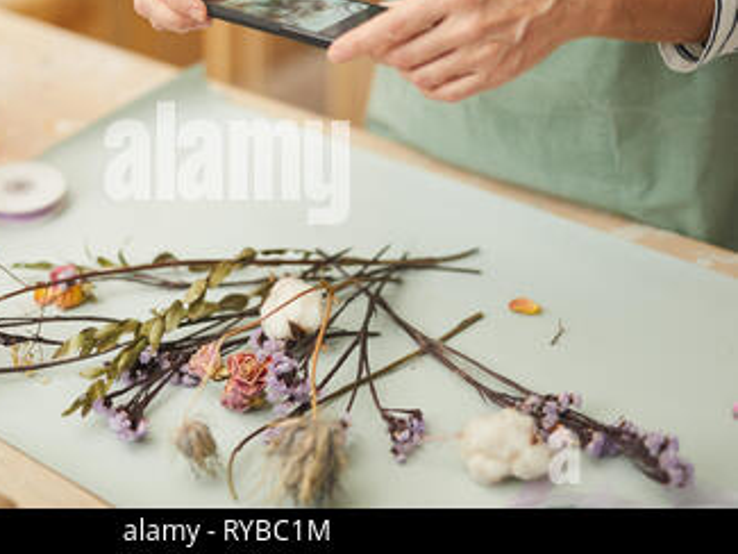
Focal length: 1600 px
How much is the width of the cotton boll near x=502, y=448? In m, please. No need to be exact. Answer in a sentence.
The estimated width of the cotton boll near x=502, y=448 is 0.05m.
